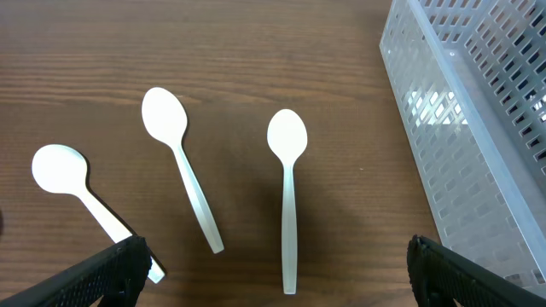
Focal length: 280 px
* **TCP lateral offset to the white spoon near (60, 165) (inches):** left: 7.2
* **the white utensil near (164, 114) left-right relation to gripper:** left
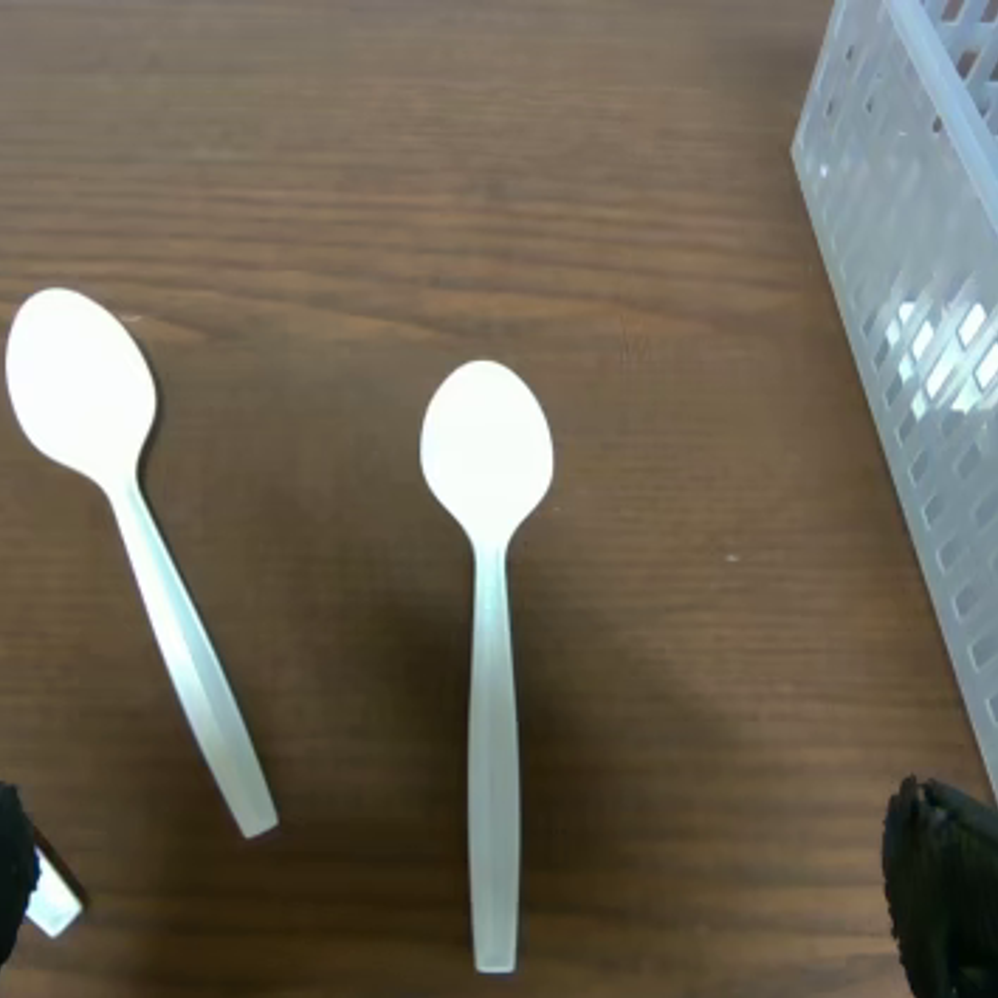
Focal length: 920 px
* **TCP lateral offset to the white utensil near (80, 379) (inches):** left: 4.1
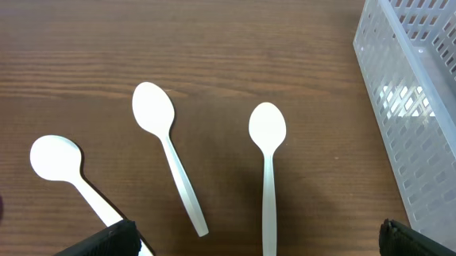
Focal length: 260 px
* **TCP lateral offset to the white utensil near (152, 106) (inches):** left: 4.1
